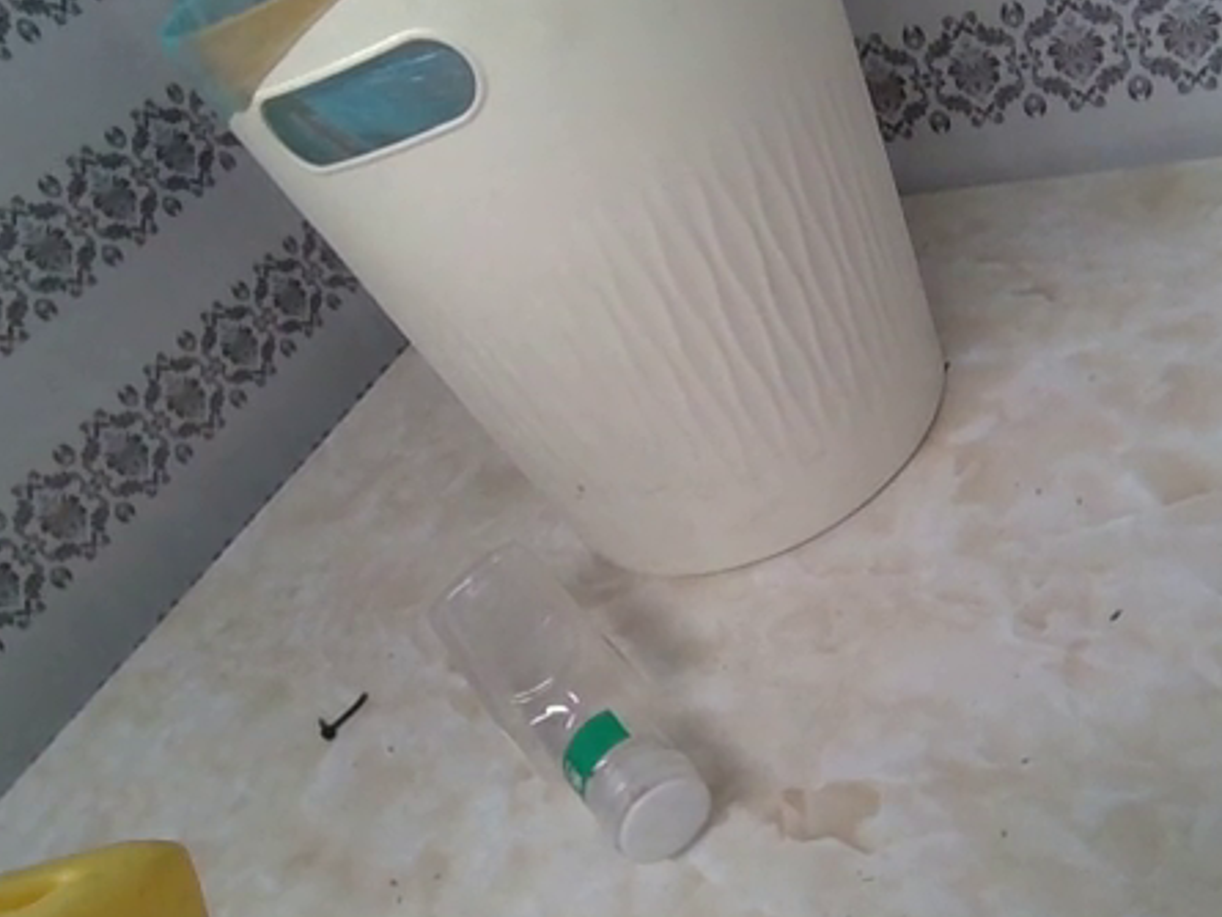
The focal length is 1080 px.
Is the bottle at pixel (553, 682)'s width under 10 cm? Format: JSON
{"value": true}
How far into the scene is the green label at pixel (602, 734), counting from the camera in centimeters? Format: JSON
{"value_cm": 40.8}
